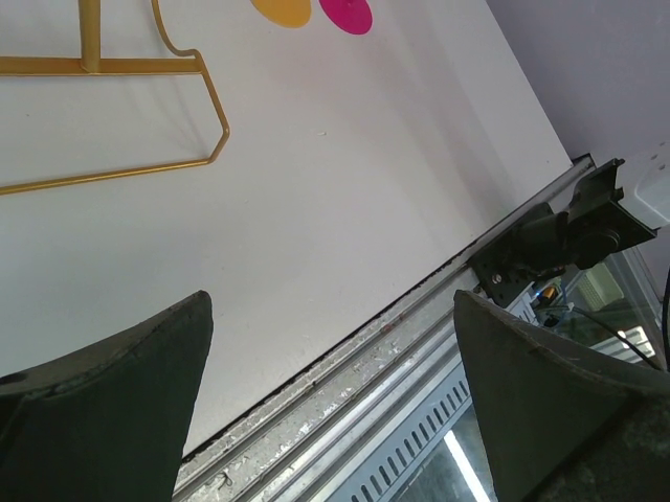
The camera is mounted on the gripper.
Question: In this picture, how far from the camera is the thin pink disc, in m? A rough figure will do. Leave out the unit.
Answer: 0.48

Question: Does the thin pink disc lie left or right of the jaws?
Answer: right

